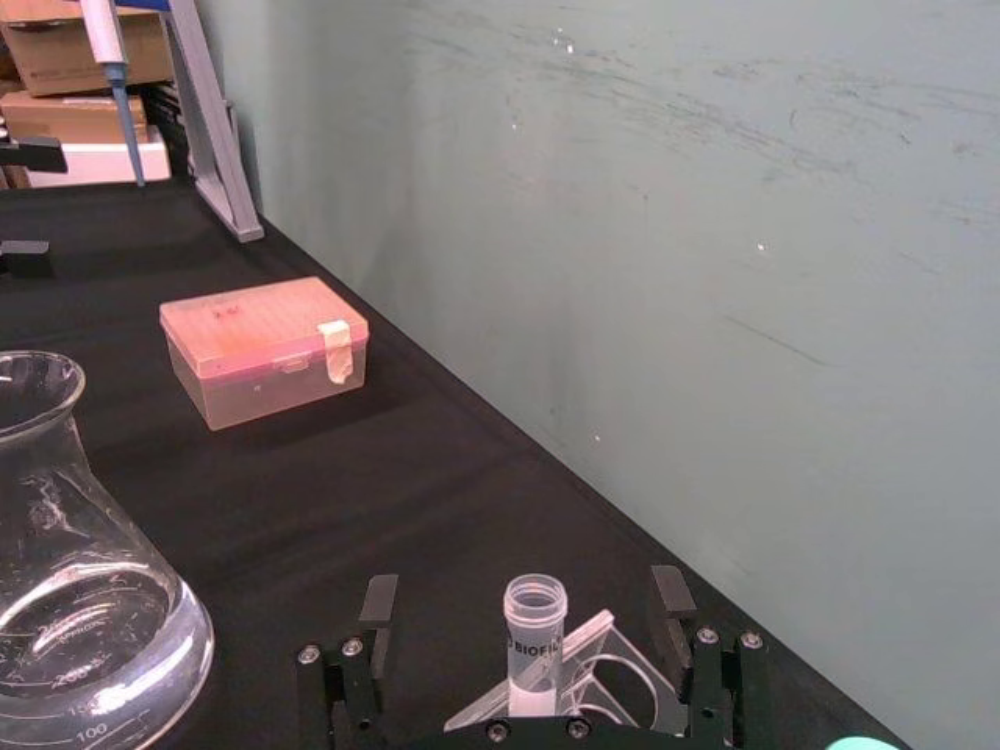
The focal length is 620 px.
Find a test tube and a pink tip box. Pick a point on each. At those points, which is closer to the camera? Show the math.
Test tube: at (535, 627), depth: about 17.2 cm
Pink tip box: at (267, 352), depth: about 38.4 cm
Compare the depths: 17.2 < 38.4
Answer: test tube
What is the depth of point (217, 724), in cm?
25.4
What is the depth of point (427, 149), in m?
0.985
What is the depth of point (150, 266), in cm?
56.2
